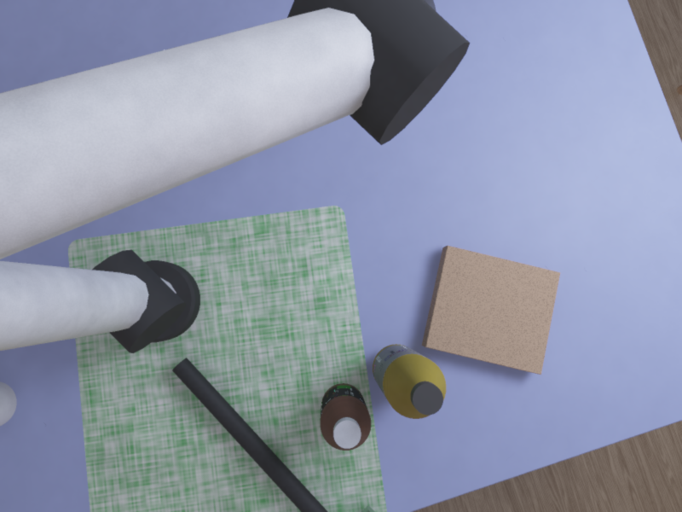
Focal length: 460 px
Could you estimate how far the bottle near x=409, y=381 is from the camera in centimetres?
=> 48.1 centimetres
From the camera, how far is the box near x=491, y=309 in centimetres?
=> 64.1 centimetres
How far is the spot at pixel x=581, y=264 from where the picture was taken in centimetres?
=> 67.9 centimetres
